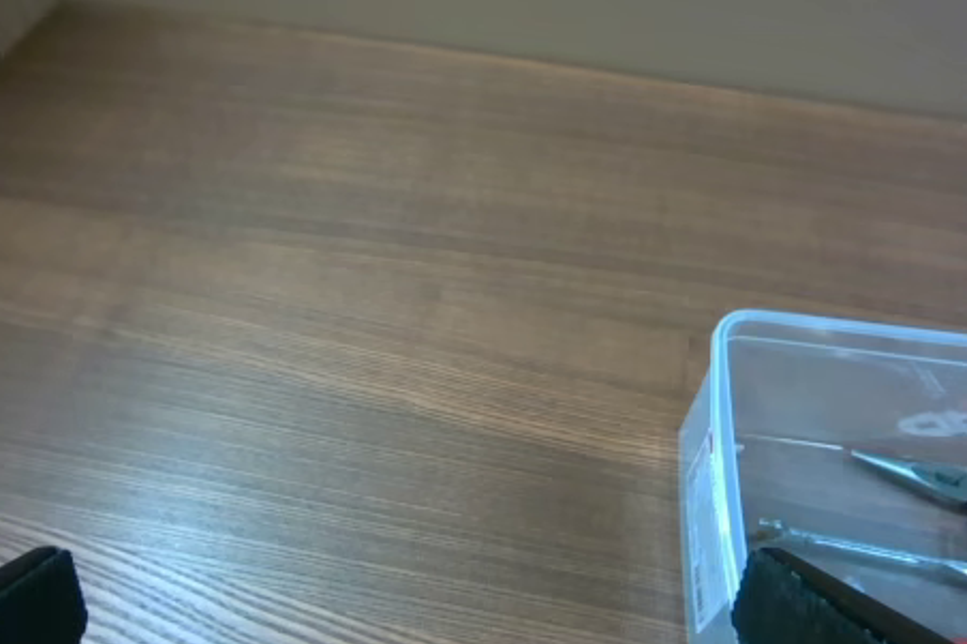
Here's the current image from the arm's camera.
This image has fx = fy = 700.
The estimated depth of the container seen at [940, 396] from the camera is 35.6 cm.
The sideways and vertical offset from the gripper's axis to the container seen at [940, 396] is 27.2 cm right and 11.3 cm down.
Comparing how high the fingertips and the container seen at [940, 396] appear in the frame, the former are lower.
